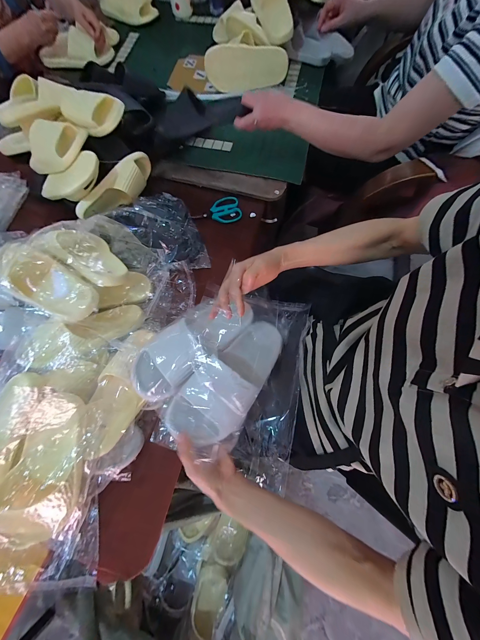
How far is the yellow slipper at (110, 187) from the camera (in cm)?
59.0
